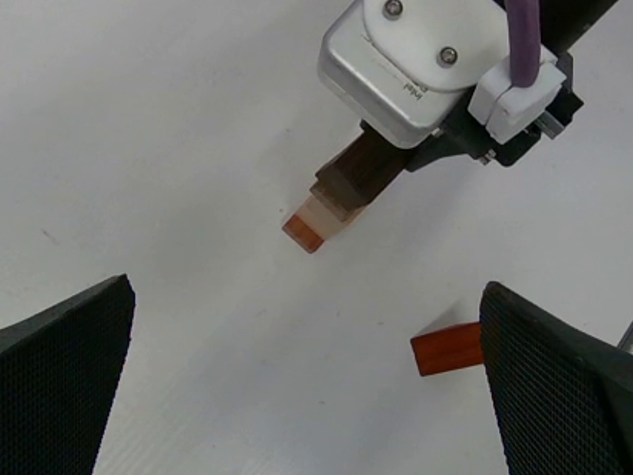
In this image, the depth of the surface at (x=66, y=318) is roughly 11 cm.
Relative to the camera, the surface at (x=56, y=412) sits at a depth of 11 cm.
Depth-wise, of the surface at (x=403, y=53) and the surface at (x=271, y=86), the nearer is the surface at (x=403, y=53).
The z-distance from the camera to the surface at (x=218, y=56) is 47 cm.
